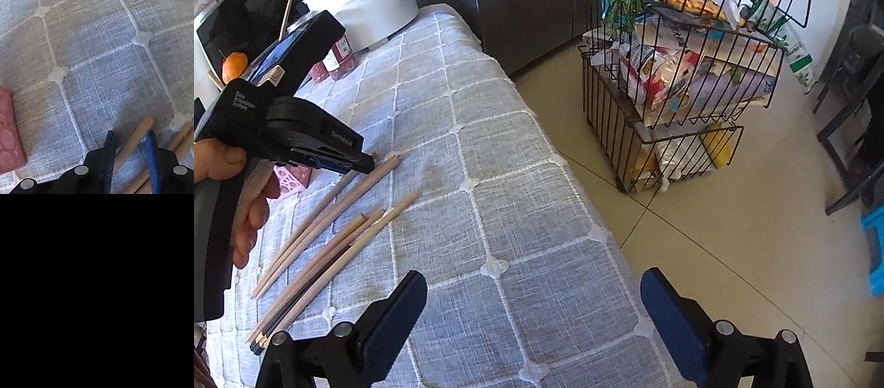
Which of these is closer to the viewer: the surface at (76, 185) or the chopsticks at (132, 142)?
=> surface at (76, 185)
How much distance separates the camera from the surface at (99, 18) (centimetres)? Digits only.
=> 13.9
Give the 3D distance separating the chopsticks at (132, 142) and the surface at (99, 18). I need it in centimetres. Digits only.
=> 10.2
